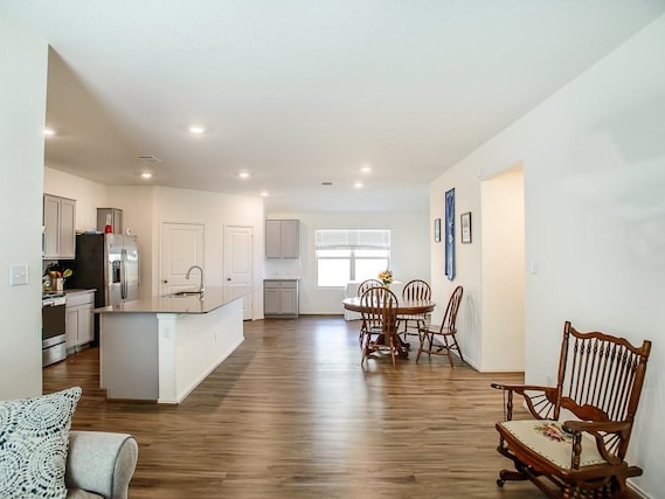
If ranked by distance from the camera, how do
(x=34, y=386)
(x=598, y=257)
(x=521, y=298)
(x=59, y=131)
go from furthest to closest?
(x=521, y=298) > (x=59, y=131) > (x=598, y=257) > (x=34, y=386)

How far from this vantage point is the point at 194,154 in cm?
465

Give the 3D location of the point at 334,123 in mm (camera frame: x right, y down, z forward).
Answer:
(18, -1155, 3557)

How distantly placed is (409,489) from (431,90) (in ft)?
8.65

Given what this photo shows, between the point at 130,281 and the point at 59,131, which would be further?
the point at 130,281

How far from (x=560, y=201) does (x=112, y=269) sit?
5653 mm

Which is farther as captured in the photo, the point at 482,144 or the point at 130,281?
the point at 130,281

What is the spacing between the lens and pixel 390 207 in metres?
8.91

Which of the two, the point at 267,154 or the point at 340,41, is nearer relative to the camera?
the point at 340,41

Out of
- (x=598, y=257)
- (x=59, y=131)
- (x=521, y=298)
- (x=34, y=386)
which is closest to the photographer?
(x=34, y=386)

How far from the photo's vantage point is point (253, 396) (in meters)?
3.67

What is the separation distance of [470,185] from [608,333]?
2.64 m

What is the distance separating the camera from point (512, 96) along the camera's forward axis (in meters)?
3.02

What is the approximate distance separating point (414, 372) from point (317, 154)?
9.17 ft

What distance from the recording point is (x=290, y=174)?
19.0ft

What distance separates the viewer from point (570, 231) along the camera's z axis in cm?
279

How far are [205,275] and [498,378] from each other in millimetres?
5230

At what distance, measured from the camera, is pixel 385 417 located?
126 inches

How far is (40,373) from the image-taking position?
2.13 metres

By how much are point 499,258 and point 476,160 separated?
3.80ft

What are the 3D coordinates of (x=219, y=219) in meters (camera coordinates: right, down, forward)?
(-2.20, -0.59, 7.47)

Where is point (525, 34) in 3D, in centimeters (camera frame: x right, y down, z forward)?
(106, -118, 217)

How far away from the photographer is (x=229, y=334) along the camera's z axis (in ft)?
17.3
